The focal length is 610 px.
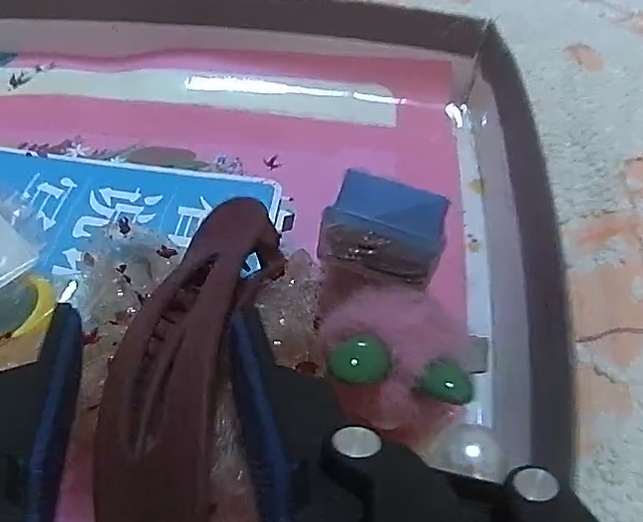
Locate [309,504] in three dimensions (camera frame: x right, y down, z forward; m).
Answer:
(0.000, 0.032, 0.077)

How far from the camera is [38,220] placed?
191mm

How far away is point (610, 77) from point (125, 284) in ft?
0.825

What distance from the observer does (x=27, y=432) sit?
78 mm

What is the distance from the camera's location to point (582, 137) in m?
0.242

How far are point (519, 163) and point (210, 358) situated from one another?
12.7 centimetres

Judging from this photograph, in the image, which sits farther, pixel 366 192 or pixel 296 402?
pixel 366 192

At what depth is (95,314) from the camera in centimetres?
14.8

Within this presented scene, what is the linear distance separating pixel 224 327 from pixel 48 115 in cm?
15.7

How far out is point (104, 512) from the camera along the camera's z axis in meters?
0.109

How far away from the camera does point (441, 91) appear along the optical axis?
252mm

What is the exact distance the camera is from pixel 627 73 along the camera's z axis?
11.01 inches

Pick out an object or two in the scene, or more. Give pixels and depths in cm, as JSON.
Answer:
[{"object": "small blue box", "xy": [384, 226], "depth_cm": 15.2}, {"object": "maroon hair clip", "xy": [161, 395], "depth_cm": 11.8}, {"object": "pearl", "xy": [473, 455], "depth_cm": 12.6}]

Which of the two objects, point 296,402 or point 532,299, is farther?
point 532,299

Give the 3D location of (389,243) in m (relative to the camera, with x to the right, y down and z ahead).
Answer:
(0.017, -0.004, 0.153)

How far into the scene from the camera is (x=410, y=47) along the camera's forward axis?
0.245m

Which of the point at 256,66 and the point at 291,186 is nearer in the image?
the point at 291,186

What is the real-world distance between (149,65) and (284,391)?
0.667ft
